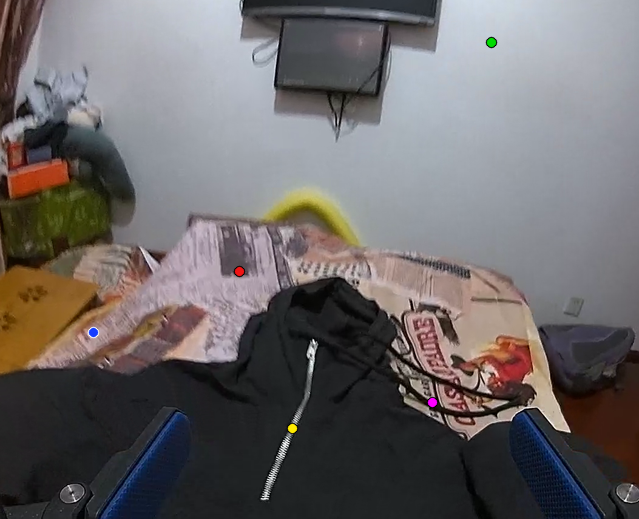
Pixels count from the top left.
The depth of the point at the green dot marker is 113.8 cm.
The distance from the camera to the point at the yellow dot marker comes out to 35.4 cm.
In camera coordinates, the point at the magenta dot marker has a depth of 43.7 cm.
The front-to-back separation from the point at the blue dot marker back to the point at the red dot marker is 14.1 cm.
